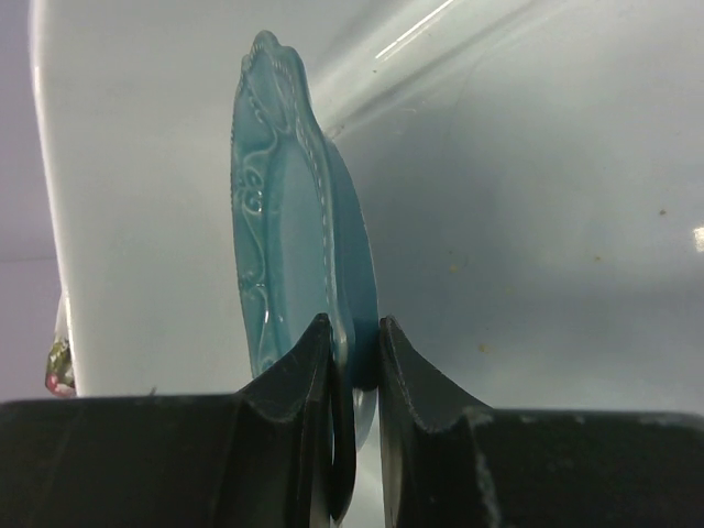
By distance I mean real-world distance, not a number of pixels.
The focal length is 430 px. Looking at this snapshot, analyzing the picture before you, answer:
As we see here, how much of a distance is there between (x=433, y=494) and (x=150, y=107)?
0.863 ft

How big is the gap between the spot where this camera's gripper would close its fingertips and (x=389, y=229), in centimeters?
9.3

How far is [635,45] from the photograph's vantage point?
0.441 feet

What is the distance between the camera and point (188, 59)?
0.216 metres

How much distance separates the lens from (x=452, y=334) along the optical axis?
0.677 ft

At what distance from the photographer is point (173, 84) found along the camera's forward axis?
9.21 inches

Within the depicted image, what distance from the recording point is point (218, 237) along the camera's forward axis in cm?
28.4

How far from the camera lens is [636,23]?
13.3 cm

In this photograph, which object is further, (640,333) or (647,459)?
(640,333)

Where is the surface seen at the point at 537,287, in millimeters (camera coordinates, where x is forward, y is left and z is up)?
(171, -70, -7)

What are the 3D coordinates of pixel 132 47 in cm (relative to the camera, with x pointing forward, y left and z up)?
(20.1, 10.7, 10.5)

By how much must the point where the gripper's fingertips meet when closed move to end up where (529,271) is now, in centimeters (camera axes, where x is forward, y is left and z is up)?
(2.3, -6.9, 1.8)

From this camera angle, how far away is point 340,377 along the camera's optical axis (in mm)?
110

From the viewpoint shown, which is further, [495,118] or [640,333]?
[495,118]

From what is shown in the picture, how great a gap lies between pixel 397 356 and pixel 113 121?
0.756ft

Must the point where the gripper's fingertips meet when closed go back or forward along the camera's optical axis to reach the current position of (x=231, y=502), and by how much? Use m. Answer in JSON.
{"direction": "back", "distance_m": 0.111}

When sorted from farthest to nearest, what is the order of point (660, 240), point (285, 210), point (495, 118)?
point (285, 210) → point (495, 118) → point (660, 240)

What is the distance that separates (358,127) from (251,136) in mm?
64

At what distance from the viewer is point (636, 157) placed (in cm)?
13.9

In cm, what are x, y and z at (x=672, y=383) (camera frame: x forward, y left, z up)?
(13.7, -10.0, -3.6)

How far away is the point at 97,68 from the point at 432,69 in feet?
0.545

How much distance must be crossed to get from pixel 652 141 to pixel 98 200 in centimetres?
26.6

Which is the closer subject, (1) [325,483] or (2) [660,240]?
(1) [325,483]

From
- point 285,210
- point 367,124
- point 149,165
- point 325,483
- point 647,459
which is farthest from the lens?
point 149,165

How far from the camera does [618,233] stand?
0.145 meters

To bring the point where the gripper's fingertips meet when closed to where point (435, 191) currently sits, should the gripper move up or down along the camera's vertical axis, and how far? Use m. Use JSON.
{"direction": "up", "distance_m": 0.055}

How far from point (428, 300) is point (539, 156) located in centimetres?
8.5
